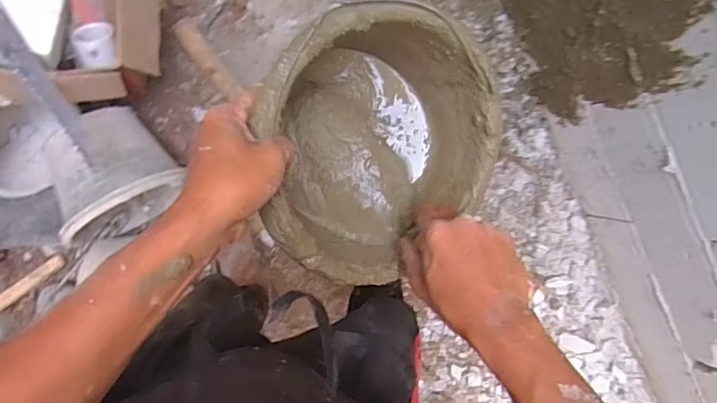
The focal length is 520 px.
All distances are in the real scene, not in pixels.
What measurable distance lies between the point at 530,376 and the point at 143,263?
0.924 ft

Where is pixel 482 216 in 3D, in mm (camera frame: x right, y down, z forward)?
(314, 36, 1335)

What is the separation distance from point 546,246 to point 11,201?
124.8 cm

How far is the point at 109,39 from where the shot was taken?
100.2 centimetres

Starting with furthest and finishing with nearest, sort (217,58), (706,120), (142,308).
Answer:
(217,58)
(706,120)
(142,308)

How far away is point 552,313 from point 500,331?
1032 mm

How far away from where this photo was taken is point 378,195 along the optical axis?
21.03 inches

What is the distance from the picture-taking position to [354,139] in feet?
1.733

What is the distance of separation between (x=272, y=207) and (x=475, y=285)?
0.177 m

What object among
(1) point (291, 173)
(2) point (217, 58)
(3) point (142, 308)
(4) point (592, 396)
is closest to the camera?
(3) point (142, 308)

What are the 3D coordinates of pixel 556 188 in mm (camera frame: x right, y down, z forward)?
(503, -36, 1335)

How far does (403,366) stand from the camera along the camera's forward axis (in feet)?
2.252

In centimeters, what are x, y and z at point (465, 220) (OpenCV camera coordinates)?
(9.1, 1.5, 44.7)

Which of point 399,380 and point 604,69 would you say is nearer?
point 399,380

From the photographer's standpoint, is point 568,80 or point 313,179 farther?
point 568,80

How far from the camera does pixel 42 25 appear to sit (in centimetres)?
94.7

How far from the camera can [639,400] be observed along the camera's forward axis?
1.376m

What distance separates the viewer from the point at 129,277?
12.69 inches

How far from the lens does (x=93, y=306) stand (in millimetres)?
312

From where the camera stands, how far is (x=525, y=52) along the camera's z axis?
1.275m

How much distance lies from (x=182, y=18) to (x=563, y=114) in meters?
0.951

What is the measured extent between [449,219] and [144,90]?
102.2 cm

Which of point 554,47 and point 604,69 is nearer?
point 604,69
